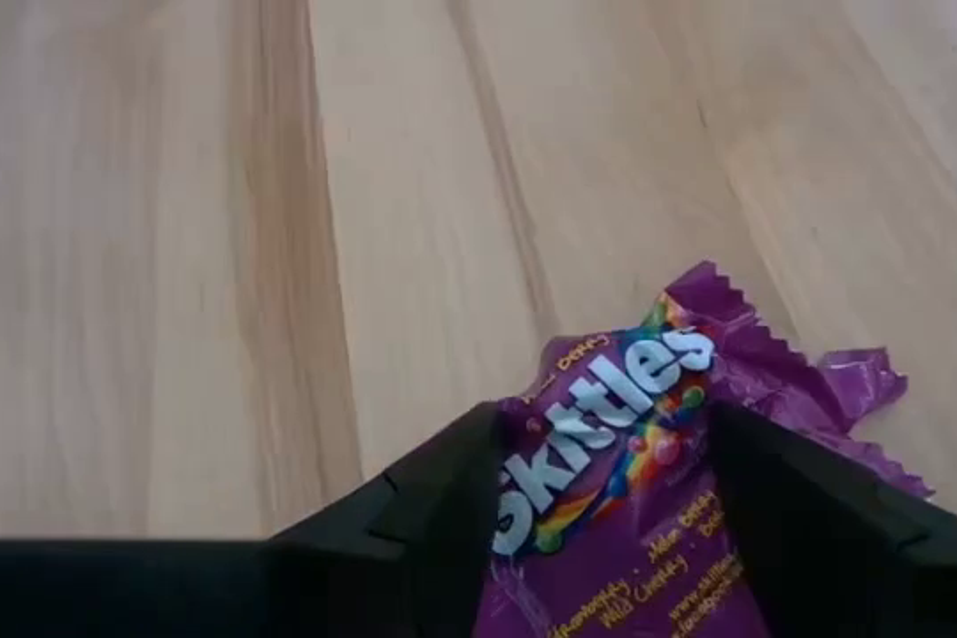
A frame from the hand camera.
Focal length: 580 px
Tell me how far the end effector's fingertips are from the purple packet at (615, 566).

Roughly 26 millimetres.

